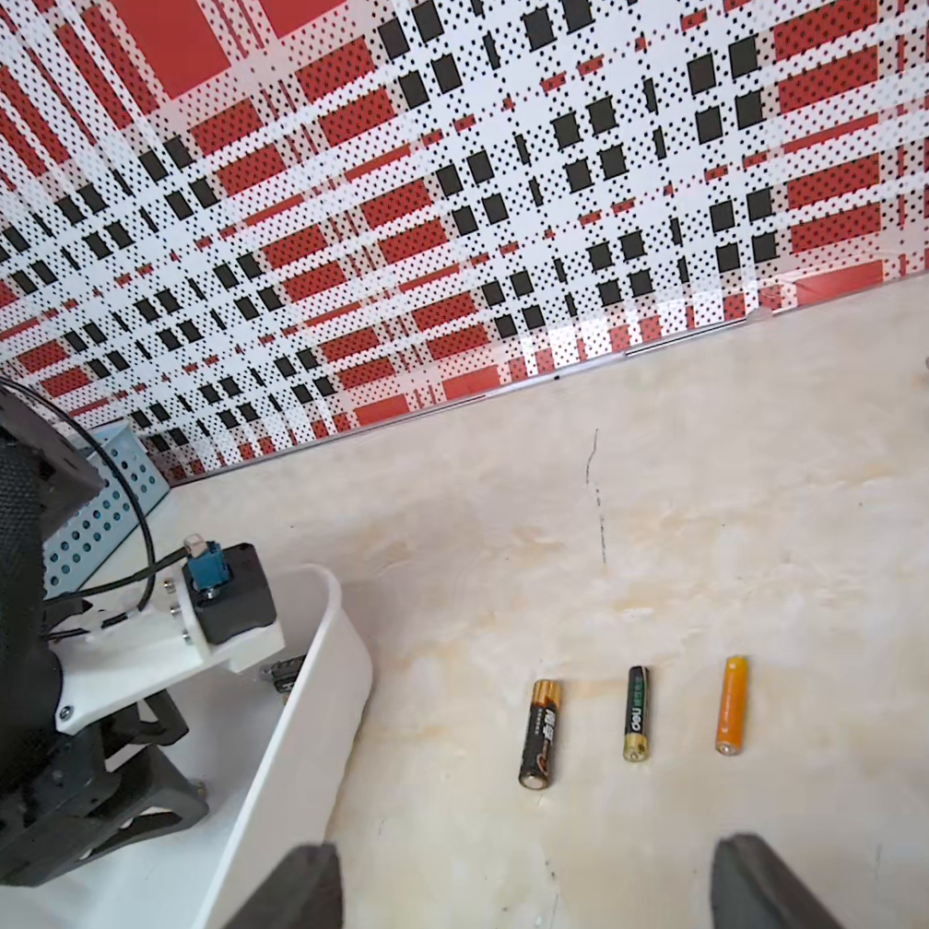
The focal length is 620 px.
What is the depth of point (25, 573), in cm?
21.7
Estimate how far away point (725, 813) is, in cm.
25.0
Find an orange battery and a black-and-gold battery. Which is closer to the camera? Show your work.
Orange battery: pixel (730, 726), depth ≈ 26.6 cm
Black-and-gold battery: pixel (546, 696), depth ≈ 30.8 cm
Depths: 26.6 < 30.8
Closer: orange battery
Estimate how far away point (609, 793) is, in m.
0.27
